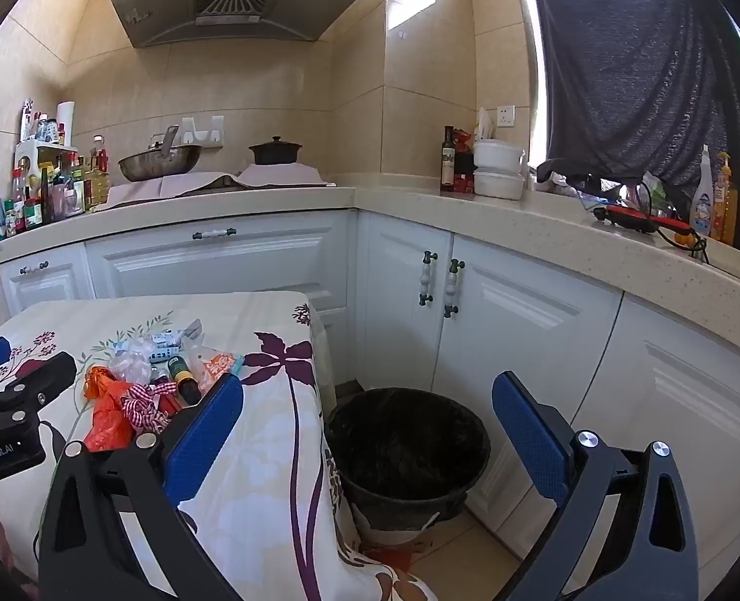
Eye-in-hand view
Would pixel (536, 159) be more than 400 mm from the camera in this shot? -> Yes
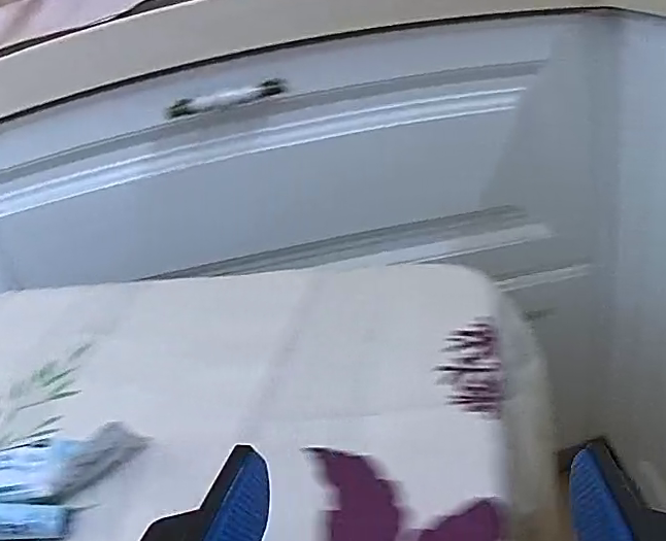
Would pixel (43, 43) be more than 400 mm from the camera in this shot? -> Yes
